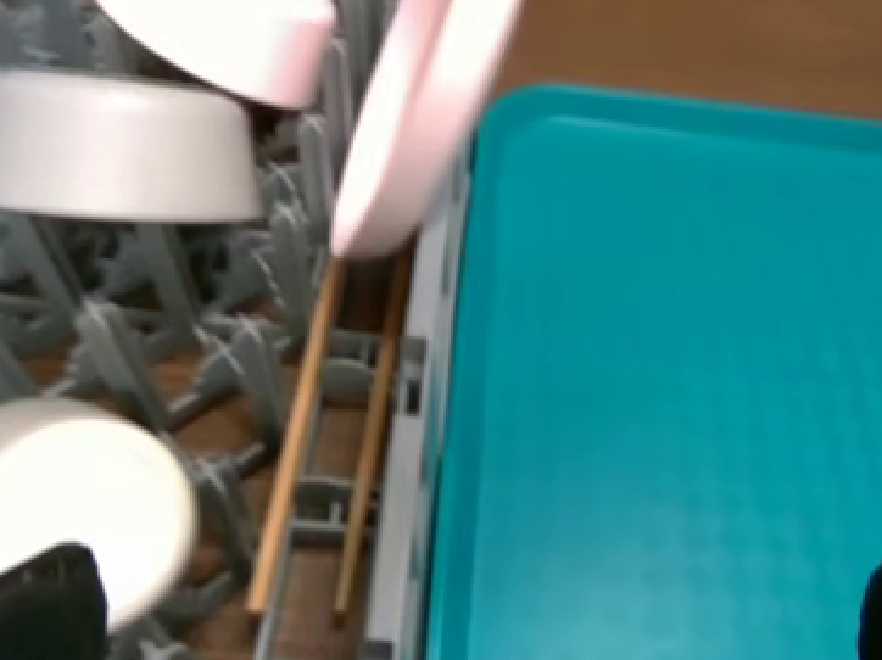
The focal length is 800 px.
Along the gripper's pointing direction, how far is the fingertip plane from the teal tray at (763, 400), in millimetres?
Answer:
247 millimetres
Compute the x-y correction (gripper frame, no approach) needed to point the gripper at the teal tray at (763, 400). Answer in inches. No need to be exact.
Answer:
right 5 inches; down 5 inches
